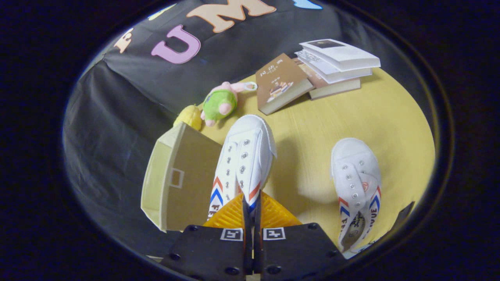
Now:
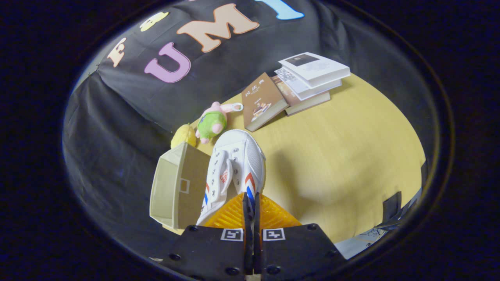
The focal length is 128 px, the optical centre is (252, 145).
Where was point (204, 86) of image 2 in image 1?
[215, 66]
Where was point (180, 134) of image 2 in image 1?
[184, 115]
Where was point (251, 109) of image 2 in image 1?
[267, 89]
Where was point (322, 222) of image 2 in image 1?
[338, 232]
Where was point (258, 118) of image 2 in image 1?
[275, 99]
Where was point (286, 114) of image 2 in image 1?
[309, 97]
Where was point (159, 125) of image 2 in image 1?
[164, 106]
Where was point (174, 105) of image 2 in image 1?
[181, 86]
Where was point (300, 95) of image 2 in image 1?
[328, 77]
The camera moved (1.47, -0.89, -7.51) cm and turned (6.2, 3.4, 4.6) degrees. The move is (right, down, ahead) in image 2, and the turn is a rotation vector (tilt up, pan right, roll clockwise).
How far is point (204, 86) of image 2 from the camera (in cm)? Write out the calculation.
Same point in image 1: (215, 66)
Lens distortion: too large to triangulate
Depth ≈ 70.5 cm
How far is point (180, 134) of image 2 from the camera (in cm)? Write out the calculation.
Same point in image 1: (184, 115)
Lens distortion: too large to triangulate
Depth ≈ 59.2 cm
